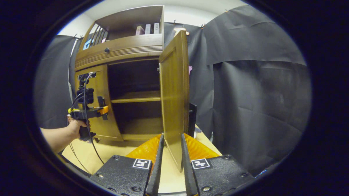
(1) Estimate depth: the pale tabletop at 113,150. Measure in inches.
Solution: 17.9
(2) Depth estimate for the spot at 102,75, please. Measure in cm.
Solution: 35.7
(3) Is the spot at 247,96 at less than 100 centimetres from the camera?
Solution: Yes.
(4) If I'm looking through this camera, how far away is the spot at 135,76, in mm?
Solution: 634
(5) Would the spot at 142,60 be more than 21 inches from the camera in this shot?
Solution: No.
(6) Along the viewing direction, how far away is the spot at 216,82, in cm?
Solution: 93.5
